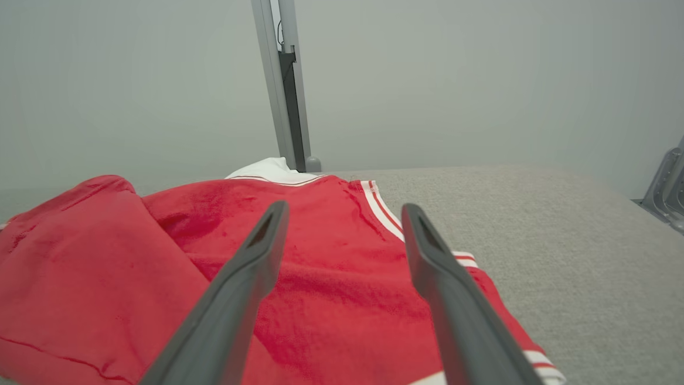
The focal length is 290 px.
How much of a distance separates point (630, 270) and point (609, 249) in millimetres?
25

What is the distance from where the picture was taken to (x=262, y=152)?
72.1 centimetres

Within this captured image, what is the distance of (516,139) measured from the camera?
70.4 centimetres

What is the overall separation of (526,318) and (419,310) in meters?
0.07

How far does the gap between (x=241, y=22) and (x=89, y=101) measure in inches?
15.73

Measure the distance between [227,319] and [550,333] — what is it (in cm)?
19.7

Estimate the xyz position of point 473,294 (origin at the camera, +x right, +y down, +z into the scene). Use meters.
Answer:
(0.034, 0.026, 0.071)

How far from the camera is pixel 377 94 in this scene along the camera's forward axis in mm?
672

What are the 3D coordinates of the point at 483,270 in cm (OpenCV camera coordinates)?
(11.3, 6.2, 21.8)

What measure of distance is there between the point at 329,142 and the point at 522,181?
466 mm

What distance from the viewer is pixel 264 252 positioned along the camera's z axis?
87 millimetres

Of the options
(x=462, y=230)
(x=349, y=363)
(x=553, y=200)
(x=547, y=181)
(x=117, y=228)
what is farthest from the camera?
(x=547, y=181)

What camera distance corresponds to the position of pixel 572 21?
594mm

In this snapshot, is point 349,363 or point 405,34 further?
point 405,34

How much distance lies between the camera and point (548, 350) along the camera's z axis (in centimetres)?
15.7

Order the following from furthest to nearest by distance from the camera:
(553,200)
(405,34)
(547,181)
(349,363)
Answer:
(405,34)
(547,181)
(553,200)
(349,363)

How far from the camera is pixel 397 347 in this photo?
155 millimetres

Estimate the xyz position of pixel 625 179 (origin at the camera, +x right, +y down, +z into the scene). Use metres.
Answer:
(0.772, -0.038, 0.740)

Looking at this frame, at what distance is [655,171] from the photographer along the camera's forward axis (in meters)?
0.73

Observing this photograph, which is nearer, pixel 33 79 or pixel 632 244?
pixel 632 244

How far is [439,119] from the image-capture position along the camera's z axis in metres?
0.69

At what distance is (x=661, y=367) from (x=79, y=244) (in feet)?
1.28
